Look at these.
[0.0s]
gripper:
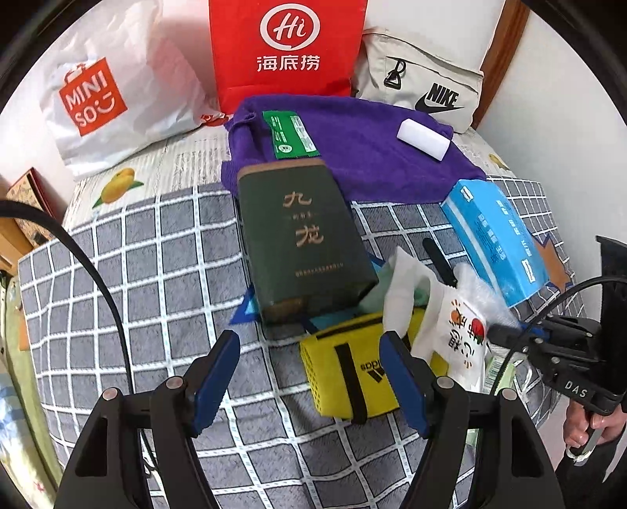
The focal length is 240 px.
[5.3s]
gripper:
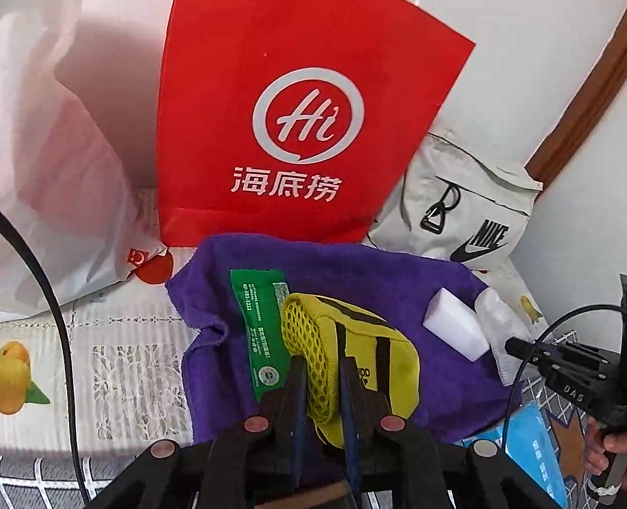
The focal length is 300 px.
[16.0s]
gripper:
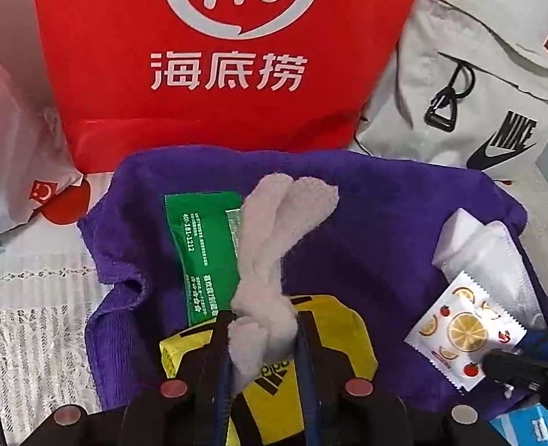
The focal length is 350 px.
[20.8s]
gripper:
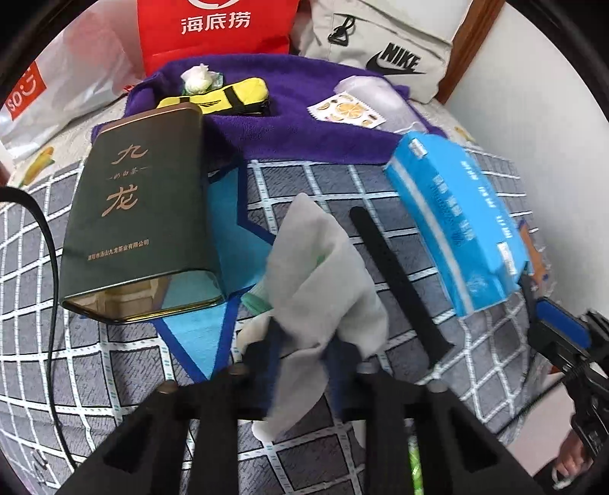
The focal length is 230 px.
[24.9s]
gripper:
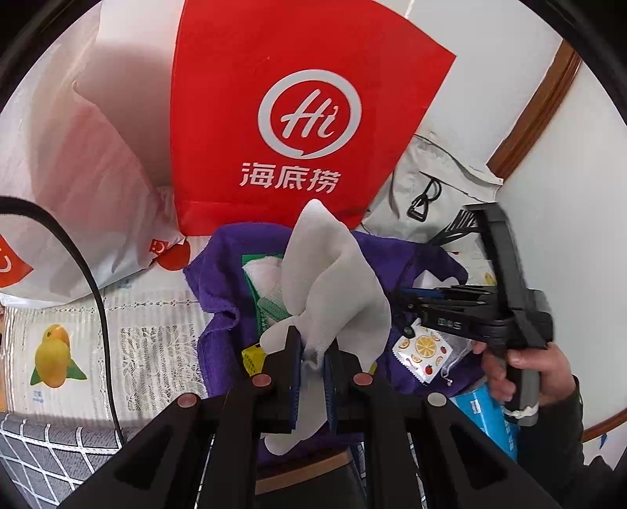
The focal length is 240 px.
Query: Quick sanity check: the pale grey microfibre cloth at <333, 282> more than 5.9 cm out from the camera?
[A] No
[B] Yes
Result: B
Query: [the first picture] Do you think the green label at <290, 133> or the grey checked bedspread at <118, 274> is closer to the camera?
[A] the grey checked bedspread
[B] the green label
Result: A
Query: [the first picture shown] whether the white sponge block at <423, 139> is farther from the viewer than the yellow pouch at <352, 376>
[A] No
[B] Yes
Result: B
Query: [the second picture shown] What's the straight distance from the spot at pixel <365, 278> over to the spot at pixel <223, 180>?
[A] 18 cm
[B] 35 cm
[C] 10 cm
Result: A
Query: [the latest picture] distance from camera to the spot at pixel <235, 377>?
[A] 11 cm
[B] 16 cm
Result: B
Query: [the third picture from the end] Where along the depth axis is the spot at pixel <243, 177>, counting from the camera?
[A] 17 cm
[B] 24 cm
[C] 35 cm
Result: B
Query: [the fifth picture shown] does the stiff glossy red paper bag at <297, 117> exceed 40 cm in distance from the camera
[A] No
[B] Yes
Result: A
